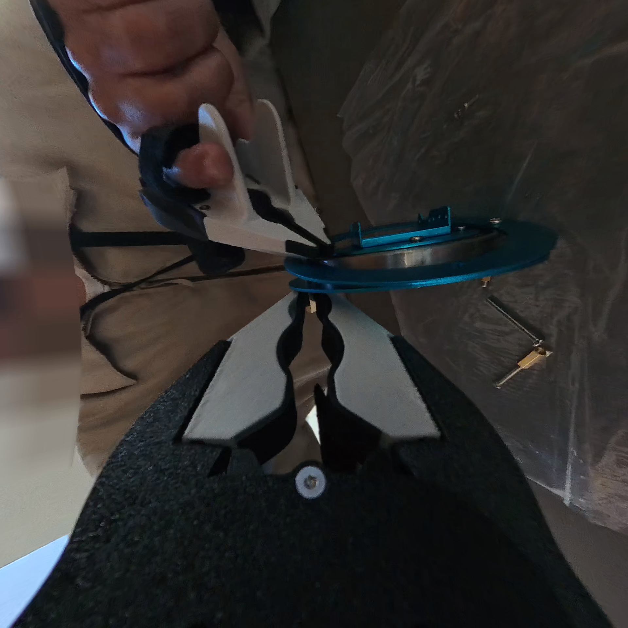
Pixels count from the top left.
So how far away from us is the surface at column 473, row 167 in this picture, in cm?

15.0

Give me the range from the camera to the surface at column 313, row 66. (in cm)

24.2

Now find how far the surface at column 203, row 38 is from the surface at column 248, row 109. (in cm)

3.2

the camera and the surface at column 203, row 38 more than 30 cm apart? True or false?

false

